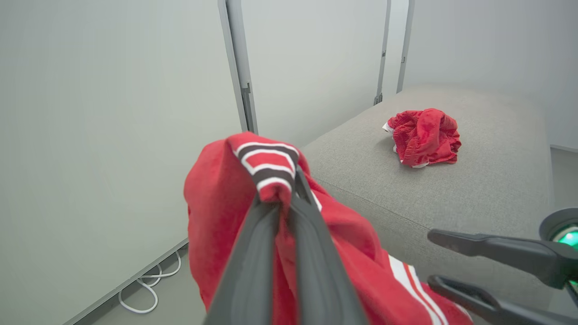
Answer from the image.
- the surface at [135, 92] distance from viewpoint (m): 0.513
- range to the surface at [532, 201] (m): 0.375
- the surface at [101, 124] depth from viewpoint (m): 0.481
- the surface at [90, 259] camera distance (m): 0.528
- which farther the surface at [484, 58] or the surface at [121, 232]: surface at [484, 58]
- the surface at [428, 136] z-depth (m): 0.415
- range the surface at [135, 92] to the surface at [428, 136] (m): 0.648
